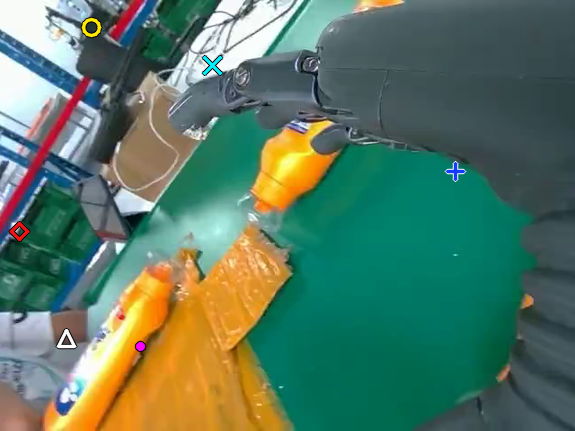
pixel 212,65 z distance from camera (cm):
96.6
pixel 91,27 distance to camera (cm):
361.4
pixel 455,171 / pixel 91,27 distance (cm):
425.0
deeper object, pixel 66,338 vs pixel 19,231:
pixel 19,231
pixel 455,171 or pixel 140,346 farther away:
pixel 140,346
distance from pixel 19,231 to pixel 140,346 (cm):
238.4
